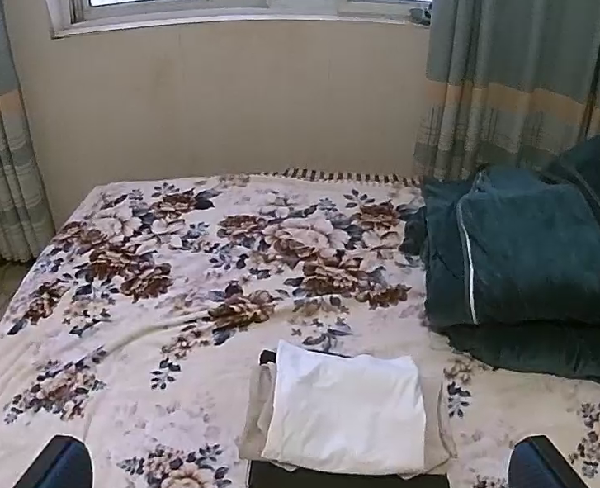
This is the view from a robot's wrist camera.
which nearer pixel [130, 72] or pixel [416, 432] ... pixel [416, 432]
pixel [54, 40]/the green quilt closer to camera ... green quilt
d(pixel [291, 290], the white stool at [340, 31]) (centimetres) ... no white stool in view
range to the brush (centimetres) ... not in the image
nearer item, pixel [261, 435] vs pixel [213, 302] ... pixel [261, 435]
